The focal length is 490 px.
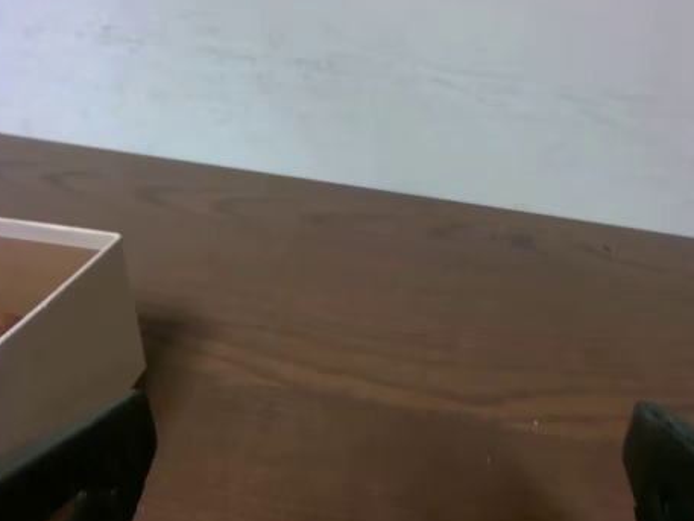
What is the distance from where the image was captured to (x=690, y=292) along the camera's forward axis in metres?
0.46

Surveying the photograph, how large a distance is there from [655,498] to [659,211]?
58.0 centimetres

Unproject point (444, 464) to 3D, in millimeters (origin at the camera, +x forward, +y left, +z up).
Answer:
(286, -58, -119)

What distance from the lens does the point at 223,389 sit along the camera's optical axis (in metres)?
0.33

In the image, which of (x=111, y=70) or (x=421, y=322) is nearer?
(x=421, y=322)

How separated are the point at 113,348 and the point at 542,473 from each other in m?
0.26

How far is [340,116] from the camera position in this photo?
1.904 feet

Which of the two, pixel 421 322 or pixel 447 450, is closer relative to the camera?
pixel 447 450

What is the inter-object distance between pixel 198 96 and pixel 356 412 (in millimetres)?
453

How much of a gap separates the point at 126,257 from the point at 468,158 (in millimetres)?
378

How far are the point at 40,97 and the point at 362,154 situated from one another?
420mm

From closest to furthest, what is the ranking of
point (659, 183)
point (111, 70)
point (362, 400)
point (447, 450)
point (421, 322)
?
point (447, 450) → point (362, 400) → point (421, 322) → point (659, 183) → point (111, 70)

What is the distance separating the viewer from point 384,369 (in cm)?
35.0

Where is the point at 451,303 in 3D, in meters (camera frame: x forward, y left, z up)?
(0.423, -0.092, -0.037)

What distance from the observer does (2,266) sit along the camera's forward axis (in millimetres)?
302

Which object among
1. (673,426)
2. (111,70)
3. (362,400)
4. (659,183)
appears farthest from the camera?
(111,70)

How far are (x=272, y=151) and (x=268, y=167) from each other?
0.02 meters

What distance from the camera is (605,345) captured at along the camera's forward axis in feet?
1.26

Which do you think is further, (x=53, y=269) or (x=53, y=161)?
(x=53, y=161)

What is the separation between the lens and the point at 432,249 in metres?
0.50

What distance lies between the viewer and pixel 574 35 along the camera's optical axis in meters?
0.49

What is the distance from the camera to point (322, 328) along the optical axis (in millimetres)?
385

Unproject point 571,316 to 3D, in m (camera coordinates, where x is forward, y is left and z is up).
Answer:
(0.415, -0.196, -0.049)
